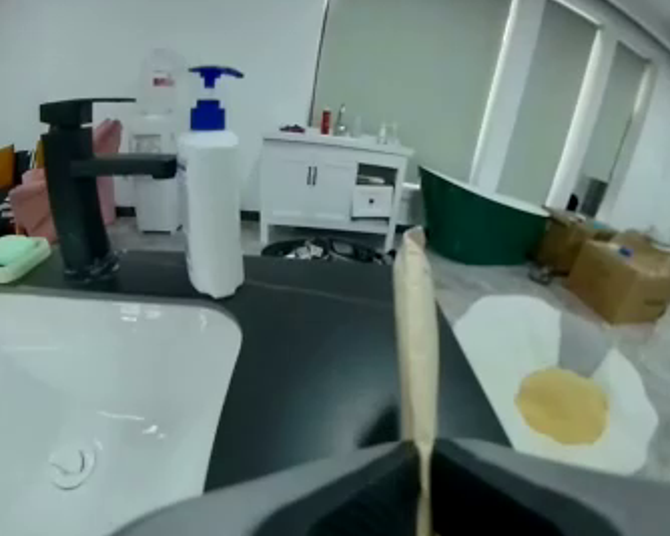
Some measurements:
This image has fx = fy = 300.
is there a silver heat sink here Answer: nope
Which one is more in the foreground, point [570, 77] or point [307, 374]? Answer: point [307, 374]
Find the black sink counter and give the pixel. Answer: [303, 334]
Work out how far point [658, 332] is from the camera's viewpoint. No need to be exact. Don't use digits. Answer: one hundred eighty-six centimetres
